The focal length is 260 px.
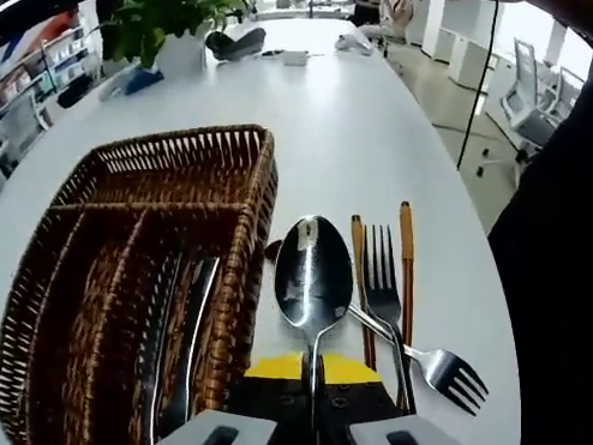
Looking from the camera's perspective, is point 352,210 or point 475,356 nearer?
point 475,356

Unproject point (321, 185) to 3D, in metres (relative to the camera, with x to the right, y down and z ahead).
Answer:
(0.023, -0.035, 0.237)

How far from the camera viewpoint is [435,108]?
1772 mm

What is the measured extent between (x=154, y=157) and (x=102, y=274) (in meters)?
0.138

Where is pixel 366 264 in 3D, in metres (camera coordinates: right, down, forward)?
(0.051, 0.031, 0.177)

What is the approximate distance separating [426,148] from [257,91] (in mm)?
290

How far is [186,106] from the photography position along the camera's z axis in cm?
38.2

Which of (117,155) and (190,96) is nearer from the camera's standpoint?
(117,155)

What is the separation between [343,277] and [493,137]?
7.533 ft

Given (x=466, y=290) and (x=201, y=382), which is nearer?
(x=201, y=382)

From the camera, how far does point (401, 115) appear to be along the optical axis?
329 millimetres

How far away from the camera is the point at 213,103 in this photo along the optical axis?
37.5 cm

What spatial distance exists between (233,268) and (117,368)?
0.114 metres

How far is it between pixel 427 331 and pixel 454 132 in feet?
6.382

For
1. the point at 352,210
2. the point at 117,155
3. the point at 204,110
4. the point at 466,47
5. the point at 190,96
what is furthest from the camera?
the point at 466,47

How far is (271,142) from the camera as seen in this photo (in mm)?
201

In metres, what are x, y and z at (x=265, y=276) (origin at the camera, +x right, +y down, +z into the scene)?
(-0.022, 0.039, 0.180)

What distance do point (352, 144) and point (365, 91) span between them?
7.04 inches

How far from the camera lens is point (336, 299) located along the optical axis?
125 mm

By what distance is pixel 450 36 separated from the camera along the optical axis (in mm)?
2472

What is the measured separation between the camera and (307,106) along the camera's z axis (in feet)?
1.134

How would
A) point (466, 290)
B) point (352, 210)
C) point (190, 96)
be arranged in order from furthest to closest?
1. point (190, 96)
2. point (352, 210)
3. point (466, 290)

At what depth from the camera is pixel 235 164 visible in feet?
0.809
